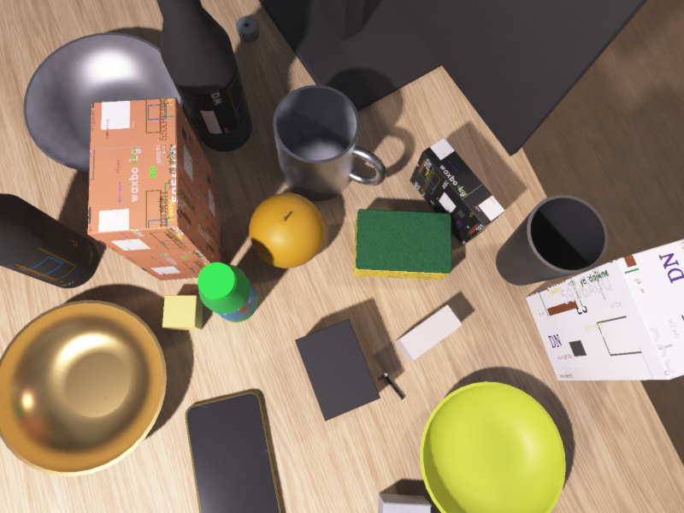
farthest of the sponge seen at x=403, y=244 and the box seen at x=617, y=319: the sponge
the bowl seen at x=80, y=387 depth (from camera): 19.2 inches
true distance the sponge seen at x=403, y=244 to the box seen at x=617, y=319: 7.8 inches
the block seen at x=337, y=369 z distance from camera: 17.9 inches
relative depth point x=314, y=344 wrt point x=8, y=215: 2.9 inches
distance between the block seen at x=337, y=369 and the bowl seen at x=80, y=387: 9.9 inches
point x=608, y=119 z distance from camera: 65.6 inches
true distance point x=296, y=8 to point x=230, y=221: 10.6 inches
